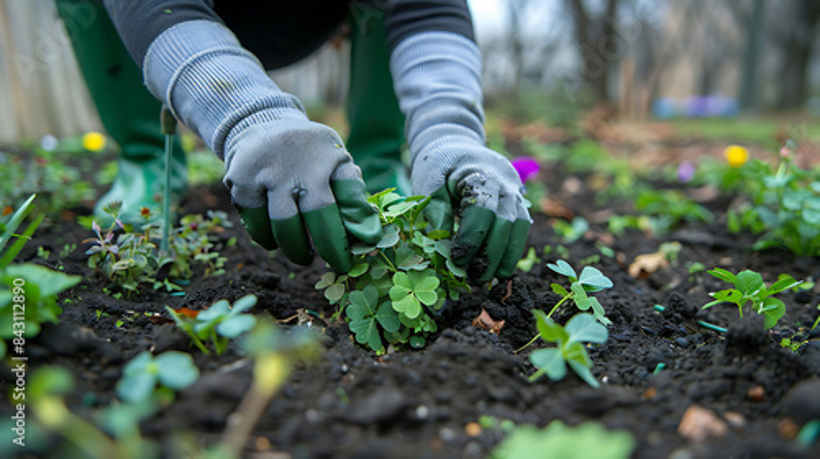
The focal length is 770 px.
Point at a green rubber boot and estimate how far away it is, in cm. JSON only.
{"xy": [374, 107], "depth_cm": 100.4}
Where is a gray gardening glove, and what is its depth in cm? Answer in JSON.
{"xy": [460, 153], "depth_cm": 67.0}
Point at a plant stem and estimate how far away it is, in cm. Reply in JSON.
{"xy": [166, 192], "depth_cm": 71.7}
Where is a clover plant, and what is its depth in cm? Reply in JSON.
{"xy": [397, 277], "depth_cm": 60.1}
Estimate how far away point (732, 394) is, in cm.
52.3
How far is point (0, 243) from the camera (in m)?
0.533
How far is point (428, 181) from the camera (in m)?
0.675
